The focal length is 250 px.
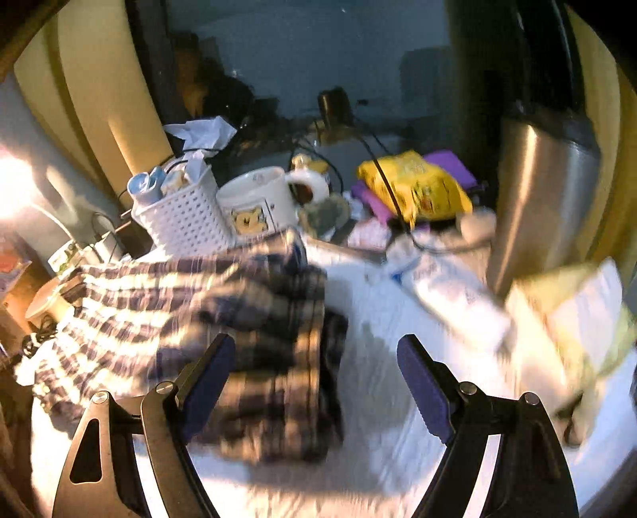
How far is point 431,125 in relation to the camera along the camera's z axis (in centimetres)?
40.4

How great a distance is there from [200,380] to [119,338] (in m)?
0.24

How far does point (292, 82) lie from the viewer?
0.31m

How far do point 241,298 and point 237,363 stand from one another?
0.04 meters

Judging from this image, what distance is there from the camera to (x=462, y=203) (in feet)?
0.76

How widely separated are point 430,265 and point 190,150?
13.69 inches

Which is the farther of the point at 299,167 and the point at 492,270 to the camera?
the point at 299,167

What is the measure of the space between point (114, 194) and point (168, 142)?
0.441 ft

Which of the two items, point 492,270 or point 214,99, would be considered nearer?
point 492,270

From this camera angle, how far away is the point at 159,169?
0.23m

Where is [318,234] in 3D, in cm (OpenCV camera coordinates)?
(0.2, -4.3, 27.9)

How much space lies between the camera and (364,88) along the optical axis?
336 millimetres

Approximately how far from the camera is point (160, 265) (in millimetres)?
228

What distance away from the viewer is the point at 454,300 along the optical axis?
0.521 feet

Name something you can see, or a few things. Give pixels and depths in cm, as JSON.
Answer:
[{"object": "pants", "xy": [191, 302], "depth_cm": 14.4}, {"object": "white perforated basket", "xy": [182, 217], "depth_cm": 25.5}, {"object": "yellow packet", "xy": [421, 187], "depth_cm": 22.5}, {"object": "cream mug", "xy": [259, 203], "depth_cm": 27.1}, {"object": "bench", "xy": [378, 446], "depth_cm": 12.2}]

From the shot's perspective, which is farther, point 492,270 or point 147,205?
point 147,205

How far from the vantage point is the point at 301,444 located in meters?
0.10

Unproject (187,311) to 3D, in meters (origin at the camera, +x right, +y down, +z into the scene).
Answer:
(-0.082, 0.025, 0.138)
